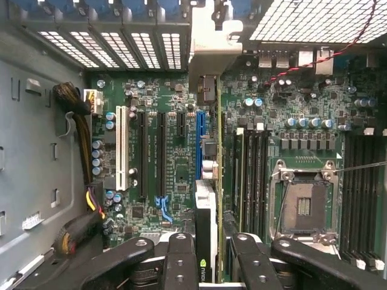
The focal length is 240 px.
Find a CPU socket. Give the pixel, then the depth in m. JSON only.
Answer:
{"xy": [303, 205], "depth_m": 0.262}

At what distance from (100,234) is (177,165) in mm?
104

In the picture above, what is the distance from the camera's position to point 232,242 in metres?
0.105

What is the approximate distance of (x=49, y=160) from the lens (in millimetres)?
188

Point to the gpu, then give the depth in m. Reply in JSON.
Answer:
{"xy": [207, 205], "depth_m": 0.127}

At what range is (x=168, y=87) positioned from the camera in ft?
0.827

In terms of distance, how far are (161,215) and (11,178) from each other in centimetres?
14.7

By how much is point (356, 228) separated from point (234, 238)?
234 millimetres

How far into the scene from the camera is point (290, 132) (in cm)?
25.8

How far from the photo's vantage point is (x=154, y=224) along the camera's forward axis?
25.8 centimetres

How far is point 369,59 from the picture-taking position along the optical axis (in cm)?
23.4

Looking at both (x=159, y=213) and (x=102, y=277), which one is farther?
(x=159, y=213)

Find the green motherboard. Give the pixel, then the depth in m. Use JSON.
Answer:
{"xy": [169, 163], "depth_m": 0.256}

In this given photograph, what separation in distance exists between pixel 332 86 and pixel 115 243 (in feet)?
0.958

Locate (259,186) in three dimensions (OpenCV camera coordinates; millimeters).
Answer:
(72, 42, 259)

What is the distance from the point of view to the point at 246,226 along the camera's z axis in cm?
25.7

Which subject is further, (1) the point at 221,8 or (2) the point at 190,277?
(1) the point at 221,8

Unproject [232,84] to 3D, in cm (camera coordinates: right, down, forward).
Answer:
(4.2, -6.8, 25.4)

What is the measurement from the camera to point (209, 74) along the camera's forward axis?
0.134 metres

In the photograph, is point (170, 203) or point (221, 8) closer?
point (221, 8)
